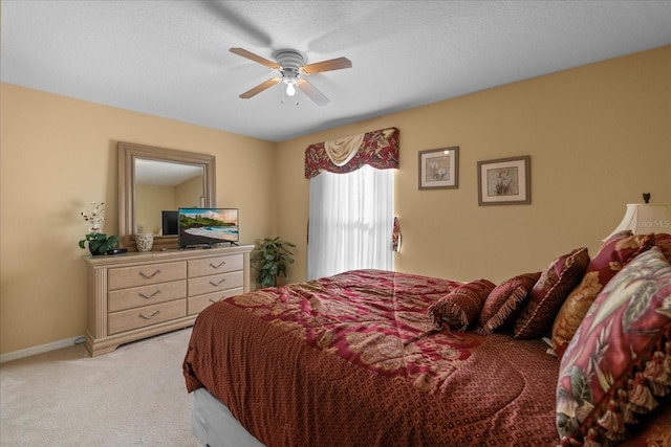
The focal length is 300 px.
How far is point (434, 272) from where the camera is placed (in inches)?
126

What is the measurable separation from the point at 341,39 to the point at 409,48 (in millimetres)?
500

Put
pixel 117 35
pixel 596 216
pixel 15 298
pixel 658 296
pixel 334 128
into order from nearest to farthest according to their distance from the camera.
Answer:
pixel 658 296 < pixel 117 35 < pixel 596 216 < pixel 15 298 < pixel 334 128

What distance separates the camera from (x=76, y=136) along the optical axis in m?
3.08

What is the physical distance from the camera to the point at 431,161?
10.5ft

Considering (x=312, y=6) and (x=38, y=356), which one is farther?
(x=38, y=356)

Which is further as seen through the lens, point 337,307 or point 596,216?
point 596,216

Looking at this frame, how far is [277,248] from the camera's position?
15.2ft

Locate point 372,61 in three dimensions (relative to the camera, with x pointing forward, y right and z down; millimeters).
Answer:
(2338, 289, -1262)

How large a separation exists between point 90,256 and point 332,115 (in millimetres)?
2970

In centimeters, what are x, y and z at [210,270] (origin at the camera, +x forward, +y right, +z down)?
(360, -150, 56)

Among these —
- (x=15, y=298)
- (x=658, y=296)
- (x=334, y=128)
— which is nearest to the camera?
(x=658, y=296)

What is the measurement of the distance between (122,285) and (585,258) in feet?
11.7

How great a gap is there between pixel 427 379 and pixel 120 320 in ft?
10.3

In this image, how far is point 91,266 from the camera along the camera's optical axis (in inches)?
112

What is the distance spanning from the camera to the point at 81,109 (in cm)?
310

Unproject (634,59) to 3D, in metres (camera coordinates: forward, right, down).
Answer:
(2.18, 2.17, -1.19)

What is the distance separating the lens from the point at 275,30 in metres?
1.95

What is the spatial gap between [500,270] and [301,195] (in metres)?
2.82

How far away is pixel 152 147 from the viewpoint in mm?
3557

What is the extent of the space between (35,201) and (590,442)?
13.4 feet

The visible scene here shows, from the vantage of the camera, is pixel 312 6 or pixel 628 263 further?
pixel 312 6

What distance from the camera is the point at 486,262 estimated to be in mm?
2855
